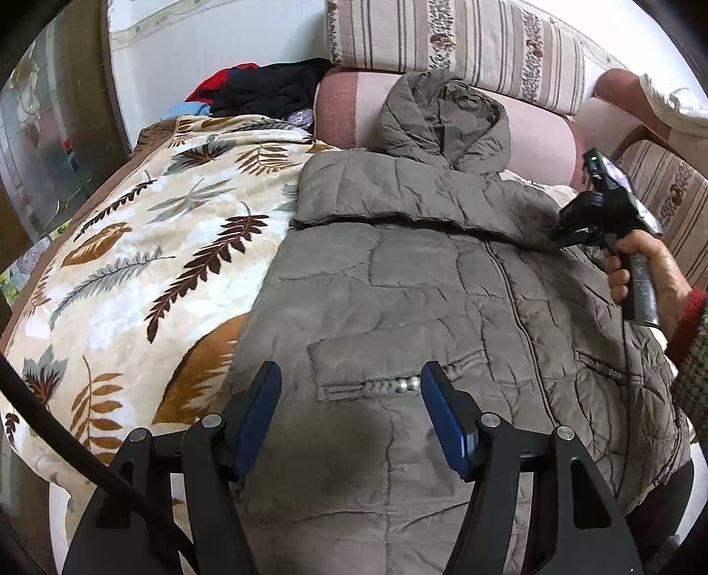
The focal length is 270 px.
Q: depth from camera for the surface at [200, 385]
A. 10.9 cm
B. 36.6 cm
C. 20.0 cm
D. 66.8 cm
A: C
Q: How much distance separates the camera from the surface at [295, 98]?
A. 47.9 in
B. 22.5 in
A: B
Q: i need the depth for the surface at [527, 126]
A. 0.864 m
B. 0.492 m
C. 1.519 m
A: B
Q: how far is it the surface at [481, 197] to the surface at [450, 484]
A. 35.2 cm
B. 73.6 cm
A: A
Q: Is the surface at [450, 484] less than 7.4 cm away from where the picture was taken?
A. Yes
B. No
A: B
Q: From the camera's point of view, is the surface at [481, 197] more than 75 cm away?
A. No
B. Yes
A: A
